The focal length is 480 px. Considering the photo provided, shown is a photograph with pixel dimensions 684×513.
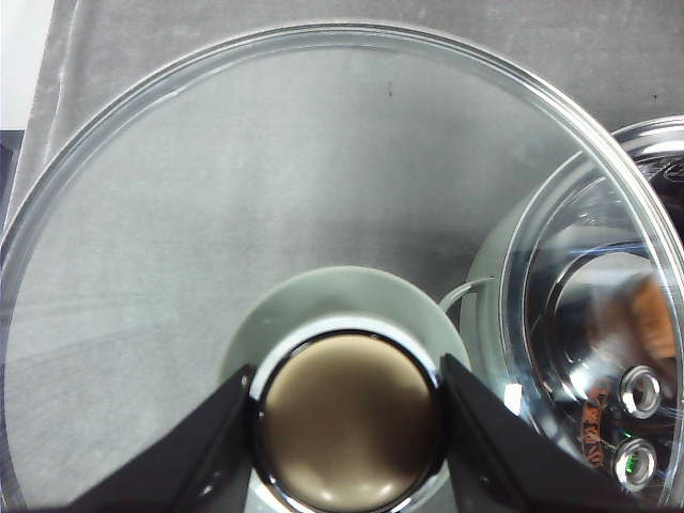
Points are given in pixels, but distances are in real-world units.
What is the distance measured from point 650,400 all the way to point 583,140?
24.5 cm

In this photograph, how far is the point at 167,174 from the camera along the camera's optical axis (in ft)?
1.500

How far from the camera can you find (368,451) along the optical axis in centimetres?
10.2

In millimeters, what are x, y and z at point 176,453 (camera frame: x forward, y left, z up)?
(82, 30, -33)

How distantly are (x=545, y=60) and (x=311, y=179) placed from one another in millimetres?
245

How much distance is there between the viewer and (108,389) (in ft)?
1.362

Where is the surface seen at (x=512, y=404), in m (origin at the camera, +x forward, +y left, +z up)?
(0.283, -0.091, -0.086)

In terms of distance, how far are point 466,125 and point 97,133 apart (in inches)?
14.57

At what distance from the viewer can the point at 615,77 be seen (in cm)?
44.6

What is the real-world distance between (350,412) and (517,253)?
219mm

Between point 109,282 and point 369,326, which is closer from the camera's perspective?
point 369,326

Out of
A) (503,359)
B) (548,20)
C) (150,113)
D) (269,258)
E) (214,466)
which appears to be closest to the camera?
(214,466)

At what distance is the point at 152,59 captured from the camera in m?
0.488

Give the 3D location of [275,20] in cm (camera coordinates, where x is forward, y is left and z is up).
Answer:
(48.9, 8.1, 23.6)

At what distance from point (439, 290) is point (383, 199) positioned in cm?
9.6

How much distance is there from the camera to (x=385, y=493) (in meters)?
0.102

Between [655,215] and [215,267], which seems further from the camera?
[215,267]

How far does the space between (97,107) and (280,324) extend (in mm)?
456

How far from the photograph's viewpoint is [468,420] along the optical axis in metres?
0.097

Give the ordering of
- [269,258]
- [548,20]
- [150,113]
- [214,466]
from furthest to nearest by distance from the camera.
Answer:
[548,20] → [269,258] → [150,113] → [214,466]

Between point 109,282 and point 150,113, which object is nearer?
point 150,113

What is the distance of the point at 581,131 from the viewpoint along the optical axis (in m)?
0.168

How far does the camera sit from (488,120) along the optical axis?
1.511ft
